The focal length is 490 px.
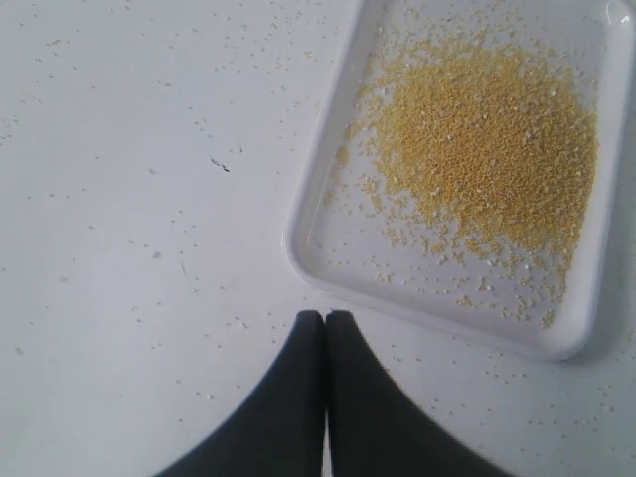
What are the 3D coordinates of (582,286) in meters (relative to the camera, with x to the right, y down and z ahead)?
(0.163, 0.043, 0.303)

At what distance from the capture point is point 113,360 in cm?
28.1

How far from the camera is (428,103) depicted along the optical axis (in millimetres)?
324

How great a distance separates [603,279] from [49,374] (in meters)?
0.33

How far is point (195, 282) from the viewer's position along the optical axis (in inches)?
11.54

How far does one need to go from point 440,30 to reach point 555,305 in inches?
7.69

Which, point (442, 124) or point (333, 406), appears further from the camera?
point (442, 124)

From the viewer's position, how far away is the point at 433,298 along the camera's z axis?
297mm

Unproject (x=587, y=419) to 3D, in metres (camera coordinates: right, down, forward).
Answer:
(0.158, 0.119, 0.288)

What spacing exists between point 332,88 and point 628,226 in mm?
207

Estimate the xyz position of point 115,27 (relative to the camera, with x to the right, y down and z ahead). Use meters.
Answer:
(-0.134, -0.126, 0.330)

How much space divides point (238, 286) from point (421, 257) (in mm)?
113

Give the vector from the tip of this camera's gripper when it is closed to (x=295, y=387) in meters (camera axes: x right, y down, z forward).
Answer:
(-0.005, -0.003, -0.037)

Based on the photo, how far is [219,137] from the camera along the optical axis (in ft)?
1.03

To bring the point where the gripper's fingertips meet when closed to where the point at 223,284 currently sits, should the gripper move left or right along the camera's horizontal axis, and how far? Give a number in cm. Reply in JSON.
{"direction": "left", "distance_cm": 5.8}

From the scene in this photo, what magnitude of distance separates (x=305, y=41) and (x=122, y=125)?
133 millimetres

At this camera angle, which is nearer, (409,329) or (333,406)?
(333,406)

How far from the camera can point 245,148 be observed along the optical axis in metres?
0.31

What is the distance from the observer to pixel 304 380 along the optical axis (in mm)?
85

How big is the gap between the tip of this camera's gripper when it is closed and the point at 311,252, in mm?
180

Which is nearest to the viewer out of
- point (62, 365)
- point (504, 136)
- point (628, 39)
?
point (62, 365)

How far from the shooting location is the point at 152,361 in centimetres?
28.2

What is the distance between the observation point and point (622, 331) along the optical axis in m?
0.30

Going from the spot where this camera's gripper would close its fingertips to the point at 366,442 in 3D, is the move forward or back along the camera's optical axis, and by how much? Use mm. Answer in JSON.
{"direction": "back", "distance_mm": 53}

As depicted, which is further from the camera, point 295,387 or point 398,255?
point 398,255

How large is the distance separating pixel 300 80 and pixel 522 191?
6.29 inches

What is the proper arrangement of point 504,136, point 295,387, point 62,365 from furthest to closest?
point 504,136
point 62,365
point 295,387
